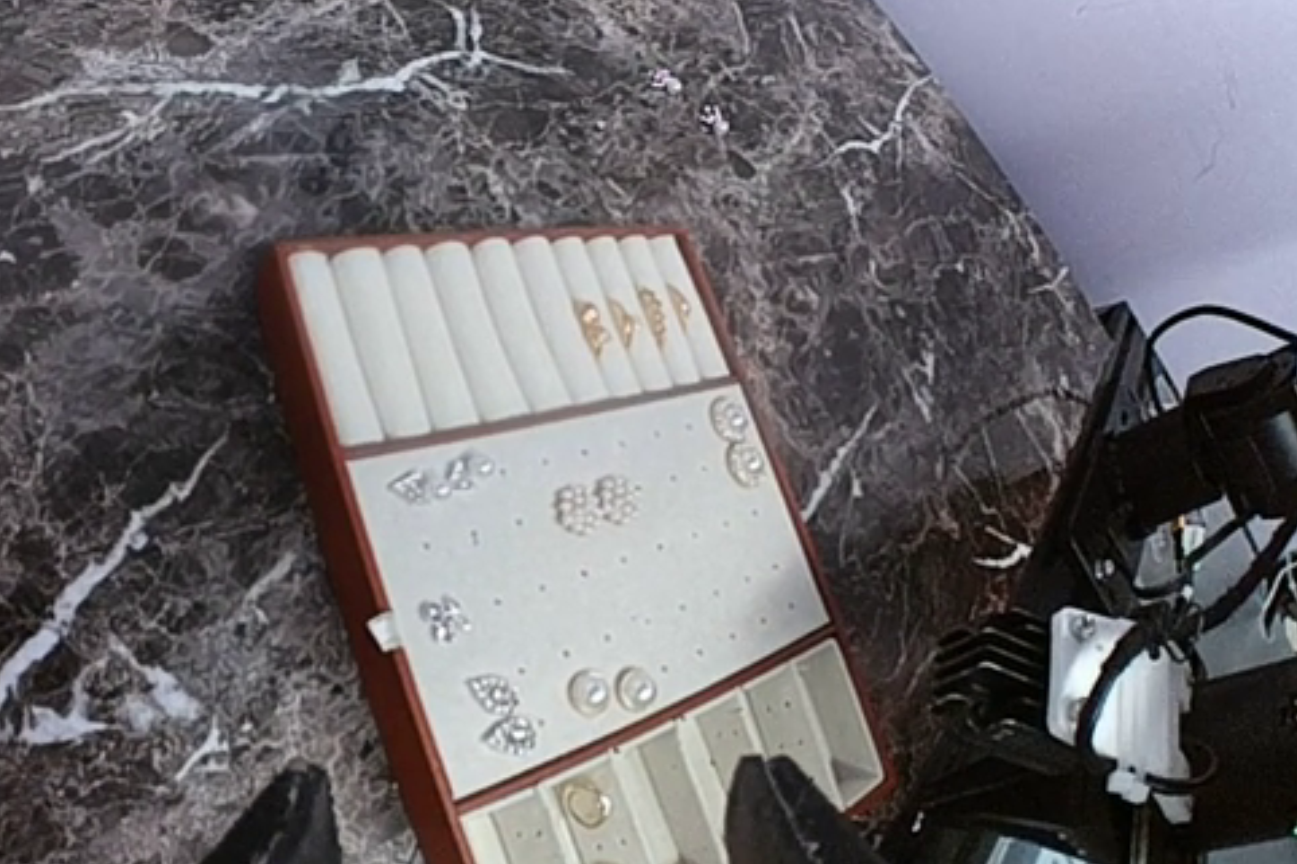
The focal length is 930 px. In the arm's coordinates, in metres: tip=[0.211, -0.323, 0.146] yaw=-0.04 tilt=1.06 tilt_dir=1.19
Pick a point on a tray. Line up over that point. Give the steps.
Tray: pixel (714, 571)
Going straight down, the gripper lands at: (240, 806)
Error right in the image ≈ 0.130 m
Error up in the image ≈ 0.072 m
Image right, in the arm's axes = (cos(yaw), sin(yaw)) = (cos(-0.04), sin(-0.04)) = (0.999, -0.040)
Image up, in the arm's axes = (-sin(yaw), cos(yaw)) = (0.040, 0.999)
Move = error right × image right + error up × image up = 0.130 × (0.999, -0.040) + 0.072 × (0.040, 0.999) = (0.133, 0.067) m
Target = tip + move = (0.211, -0.323) + (0.133, 0.067) = (0.344, -0.256) m
Length of the move = √(0.133² + 0.067²) = 0.149 m
Lined up already (within 0.02 m)? 0.149 ≥ 0.02, so no
